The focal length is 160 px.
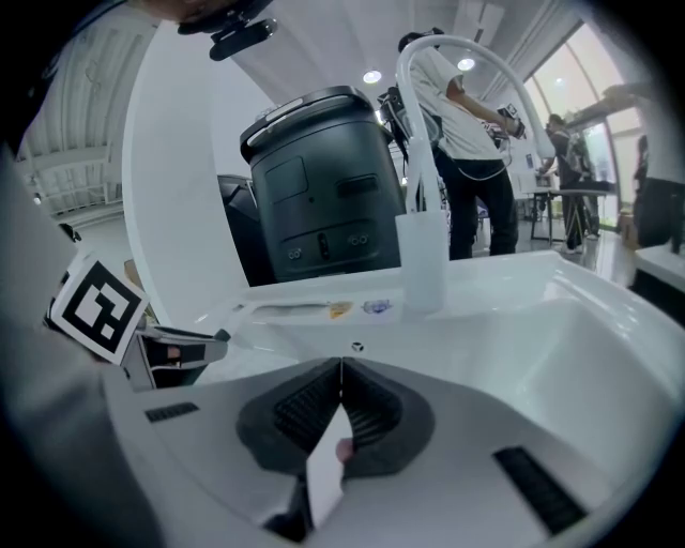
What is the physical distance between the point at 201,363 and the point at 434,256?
282 mm

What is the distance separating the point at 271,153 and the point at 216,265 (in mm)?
418

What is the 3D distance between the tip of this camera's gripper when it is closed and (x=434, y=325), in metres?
0.123

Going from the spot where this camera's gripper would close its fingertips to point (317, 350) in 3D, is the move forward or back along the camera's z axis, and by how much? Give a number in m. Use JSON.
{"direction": "forward", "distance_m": 0.117}

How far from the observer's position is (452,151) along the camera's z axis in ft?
1.594

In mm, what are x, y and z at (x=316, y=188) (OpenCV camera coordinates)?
(-84, -271, 460)

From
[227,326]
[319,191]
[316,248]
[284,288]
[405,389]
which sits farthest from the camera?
[316,248]

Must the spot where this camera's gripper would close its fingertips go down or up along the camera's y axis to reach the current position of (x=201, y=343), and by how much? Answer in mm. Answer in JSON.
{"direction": "down", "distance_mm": 20}

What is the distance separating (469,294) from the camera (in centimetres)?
17.9

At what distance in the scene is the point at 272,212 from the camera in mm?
526

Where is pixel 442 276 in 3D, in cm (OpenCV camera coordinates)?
(10.8, 0.0, 16.0)

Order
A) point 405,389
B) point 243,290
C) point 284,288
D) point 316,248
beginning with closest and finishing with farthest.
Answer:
1. point 405,389
2. point 284,288
3. point 243,290
4. point 316,248

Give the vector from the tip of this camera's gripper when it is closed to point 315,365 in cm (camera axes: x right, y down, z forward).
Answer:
(-1.0, 0.2, -1.5)

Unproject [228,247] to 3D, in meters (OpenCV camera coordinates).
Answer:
(-0.321, -0.081, 0.394)

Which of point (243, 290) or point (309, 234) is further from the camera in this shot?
point (309, 234)

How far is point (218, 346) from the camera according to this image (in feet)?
0.543

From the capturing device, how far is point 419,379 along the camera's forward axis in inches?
2.78

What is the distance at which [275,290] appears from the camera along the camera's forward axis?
343 millimetres

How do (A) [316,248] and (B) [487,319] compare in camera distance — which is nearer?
(B) [487,319]

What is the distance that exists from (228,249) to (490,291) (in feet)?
1.864

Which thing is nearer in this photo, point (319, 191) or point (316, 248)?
point (319, 191)

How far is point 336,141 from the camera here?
16.00 inches

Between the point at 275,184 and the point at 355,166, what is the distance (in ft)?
0.904

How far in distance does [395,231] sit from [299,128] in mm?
459

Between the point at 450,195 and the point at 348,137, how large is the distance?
604mm

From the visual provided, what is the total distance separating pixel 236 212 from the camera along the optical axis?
69.6 cm

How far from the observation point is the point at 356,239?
48.9 centimetres
